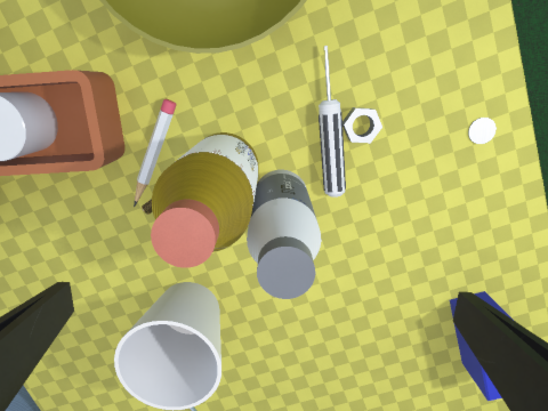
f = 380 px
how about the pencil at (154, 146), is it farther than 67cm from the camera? no
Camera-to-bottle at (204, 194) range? 19.2cm
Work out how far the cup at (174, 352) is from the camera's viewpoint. 34.9cm
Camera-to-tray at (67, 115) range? 30.8cm
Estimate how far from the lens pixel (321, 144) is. 31.0cm
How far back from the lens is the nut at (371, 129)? 30.7cm
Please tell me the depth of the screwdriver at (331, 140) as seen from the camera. 30.2cm
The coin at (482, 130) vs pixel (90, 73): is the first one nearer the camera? no
